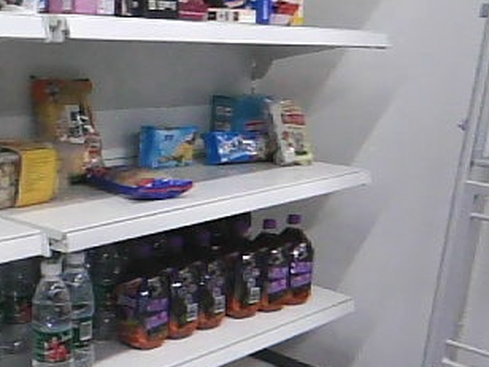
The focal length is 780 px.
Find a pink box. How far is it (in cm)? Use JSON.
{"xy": [88, 3], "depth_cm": 118.9}
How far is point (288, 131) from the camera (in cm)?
179.4
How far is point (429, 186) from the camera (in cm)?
189.7
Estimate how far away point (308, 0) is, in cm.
199.0
